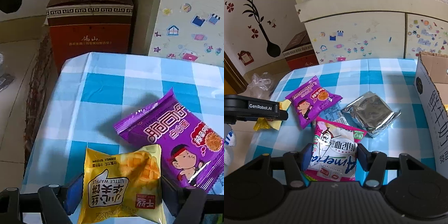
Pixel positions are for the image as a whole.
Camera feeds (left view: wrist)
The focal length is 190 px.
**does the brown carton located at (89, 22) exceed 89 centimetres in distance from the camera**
no

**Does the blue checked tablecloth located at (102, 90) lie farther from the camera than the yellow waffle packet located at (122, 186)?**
yes

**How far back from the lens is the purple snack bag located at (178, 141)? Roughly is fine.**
18 centimetres

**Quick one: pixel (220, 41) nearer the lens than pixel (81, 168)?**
no

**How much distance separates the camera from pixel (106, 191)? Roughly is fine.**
13 centimetres

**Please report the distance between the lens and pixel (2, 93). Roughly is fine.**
61 centimetres

